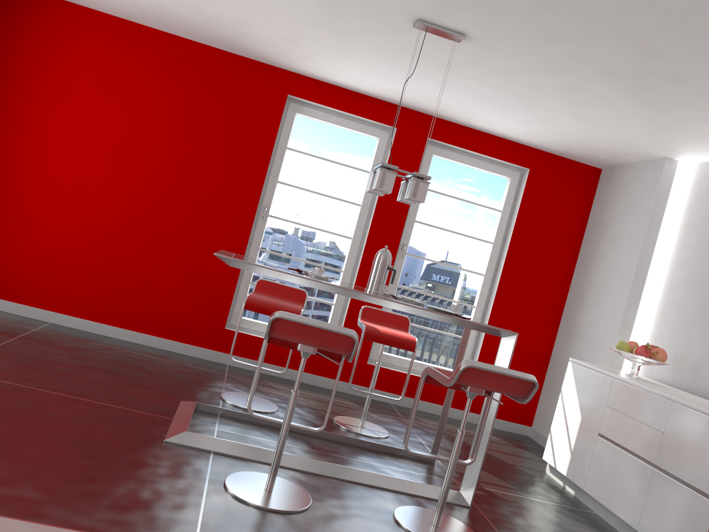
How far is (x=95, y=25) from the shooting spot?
17.5ft

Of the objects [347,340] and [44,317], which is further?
[44,317]

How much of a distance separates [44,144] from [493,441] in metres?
4.47

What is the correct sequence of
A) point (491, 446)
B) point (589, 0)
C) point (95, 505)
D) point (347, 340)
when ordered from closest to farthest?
point (95, 505), point (347, 340), point (589, 0), point (491, 446)

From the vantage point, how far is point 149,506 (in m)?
2.53

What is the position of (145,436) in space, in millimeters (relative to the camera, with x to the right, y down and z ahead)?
(-1073, 873, 3309)

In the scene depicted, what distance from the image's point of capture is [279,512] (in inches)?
111

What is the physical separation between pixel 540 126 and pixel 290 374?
2973 mm

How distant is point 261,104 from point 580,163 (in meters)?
2.98

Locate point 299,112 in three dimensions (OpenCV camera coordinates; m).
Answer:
(-0.49, -1.36, 5.73)

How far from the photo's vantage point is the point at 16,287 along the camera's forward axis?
5.32 metres

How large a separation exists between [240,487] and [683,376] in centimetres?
332

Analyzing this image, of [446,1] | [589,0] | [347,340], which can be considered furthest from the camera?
[446,1]

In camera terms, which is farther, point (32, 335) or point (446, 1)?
point (32, 335)

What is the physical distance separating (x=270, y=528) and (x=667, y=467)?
89.1 inches

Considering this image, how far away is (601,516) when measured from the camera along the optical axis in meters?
4.09

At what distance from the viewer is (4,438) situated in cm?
280

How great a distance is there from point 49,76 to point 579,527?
5.12 m

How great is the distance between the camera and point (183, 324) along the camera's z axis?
555 centimetres

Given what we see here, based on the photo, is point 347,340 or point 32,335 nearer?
point 347,340

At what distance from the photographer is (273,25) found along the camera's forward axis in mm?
4543

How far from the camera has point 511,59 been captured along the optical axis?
3.99 meters

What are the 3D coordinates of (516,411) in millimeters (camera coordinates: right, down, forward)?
(1512, 1358, 6067)
